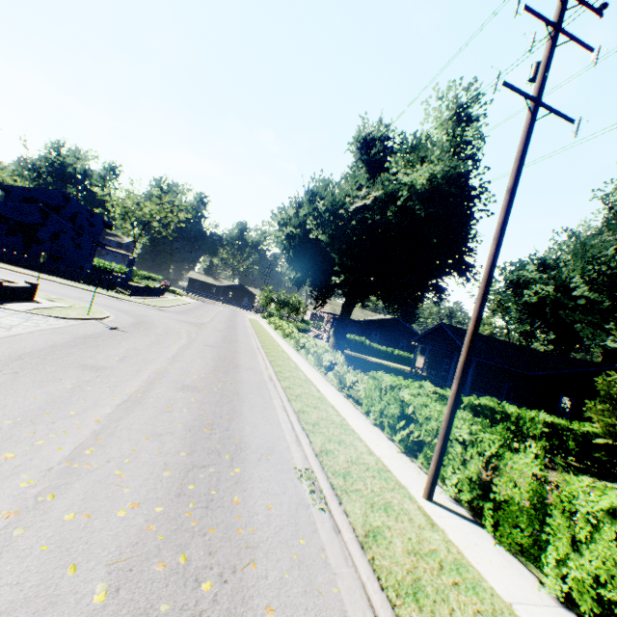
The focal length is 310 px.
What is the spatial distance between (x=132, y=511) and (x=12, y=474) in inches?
67.1

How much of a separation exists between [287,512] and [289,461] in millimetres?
1736

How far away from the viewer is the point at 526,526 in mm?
5422

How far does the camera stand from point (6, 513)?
11.7 feet

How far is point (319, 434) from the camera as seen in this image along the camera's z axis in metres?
8.55

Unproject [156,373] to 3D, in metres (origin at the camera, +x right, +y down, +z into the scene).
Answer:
(-4.94, 2.12, 10.05)

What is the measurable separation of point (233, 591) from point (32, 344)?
32.2ft

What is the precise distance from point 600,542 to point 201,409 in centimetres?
796

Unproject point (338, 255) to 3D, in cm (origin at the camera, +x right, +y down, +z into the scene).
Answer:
(275, -476, 2795)

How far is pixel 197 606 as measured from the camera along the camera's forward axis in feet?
10.4

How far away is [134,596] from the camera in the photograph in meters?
3.09

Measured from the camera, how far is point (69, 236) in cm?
3438

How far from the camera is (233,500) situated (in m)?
4.94

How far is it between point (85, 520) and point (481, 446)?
714 cm

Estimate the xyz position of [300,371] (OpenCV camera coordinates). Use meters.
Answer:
(-0.45, 3.46, 16.89)

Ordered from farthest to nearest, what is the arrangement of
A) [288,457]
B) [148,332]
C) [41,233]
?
[41,233] → [148,332] → [288,457]

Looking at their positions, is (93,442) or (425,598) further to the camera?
(93,442)

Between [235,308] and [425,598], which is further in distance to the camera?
[235,308]

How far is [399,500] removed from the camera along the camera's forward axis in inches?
244

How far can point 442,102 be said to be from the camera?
877 inches

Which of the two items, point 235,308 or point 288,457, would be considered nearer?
point 288,457

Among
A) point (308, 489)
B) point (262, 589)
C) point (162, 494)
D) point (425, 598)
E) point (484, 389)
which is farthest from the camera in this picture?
point (484, 389)

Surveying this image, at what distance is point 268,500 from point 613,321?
38.5 meters
